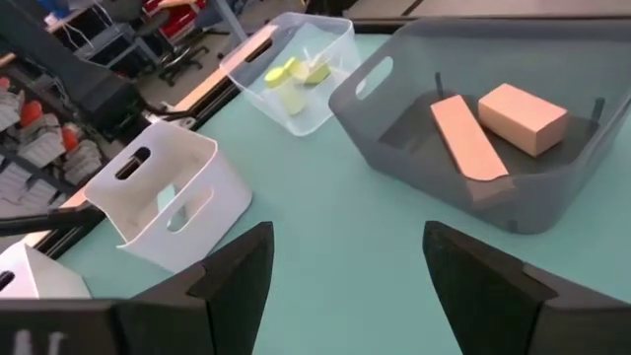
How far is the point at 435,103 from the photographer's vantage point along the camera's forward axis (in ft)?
1.108

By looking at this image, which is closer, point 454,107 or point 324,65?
point 454,107

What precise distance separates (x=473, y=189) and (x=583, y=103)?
0.455 ft

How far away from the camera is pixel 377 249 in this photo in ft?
0.866

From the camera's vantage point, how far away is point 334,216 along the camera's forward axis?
0.304 metres

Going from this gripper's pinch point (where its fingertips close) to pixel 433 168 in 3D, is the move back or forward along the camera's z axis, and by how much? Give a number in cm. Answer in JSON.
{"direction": "forward", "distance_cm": 12.2}

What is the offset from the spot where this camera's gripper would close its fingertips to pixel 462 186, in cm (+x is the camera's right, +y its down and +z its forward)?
(9.0, -1.3, 11.0)

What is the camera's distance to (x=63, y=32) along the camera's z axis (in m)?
3.009

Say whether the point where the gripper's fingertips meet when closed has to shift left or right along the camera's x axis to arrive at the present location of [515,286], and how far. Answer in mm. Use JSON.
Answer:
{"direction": "right", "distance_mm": 29}

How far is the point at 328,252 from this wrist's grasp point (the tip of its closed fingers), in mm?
179

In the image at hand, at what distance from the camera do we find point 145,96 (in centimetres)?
340.5

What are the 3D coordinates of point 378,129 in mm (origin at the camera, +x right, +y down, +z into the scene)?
(64, -51, 332)

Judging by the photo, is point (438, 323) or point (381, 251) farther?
point (381, 251)

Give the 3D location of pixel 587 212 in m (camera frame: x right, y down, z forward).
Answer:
(0.184, 0.023, 0.215)

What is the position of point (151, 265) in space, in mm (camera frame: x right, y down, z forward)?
(-193, 101, 370)

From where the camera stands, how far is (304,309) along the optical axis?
25.8 centimetres

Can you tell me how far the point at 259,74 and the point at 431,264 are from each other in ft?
1.607

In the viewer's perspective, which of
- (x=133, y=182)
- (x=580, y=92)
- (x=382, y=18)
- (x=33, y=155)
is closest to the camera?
(x=580, y=92)

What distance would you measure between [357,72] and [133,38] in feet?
12.709

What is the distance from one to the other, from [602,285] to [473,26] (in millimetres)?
223

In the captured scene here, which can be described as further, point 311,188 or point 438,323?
point 311,188

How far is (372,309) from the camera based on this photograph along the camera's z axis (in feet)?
0.774

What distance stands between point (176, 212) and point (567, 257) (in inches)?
12.76

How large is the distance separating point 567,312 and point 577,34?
265mm

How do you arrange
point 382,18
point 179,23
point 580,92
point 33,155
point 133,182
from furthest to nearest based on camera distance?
point 179,23 → point 33,155 → point 382,18 → point 133,182 → point 580,92

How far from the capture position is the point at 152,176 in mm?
440

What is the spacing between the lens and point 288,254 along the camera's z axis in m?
0.299
